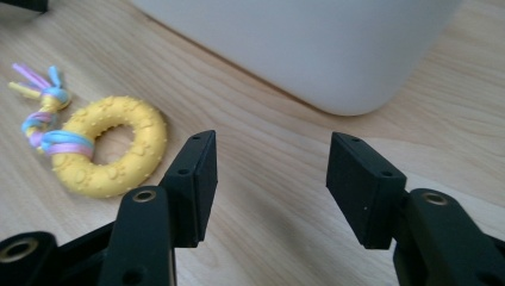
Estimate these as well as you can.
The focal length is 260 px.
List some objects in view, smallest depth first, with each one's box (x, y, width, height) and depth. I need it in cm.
1. white plastic container: [131, 0, 330, 116]; 12.4 cm
2. yellow ring toy: [10, 64, 157, 134]; 15.4 cm

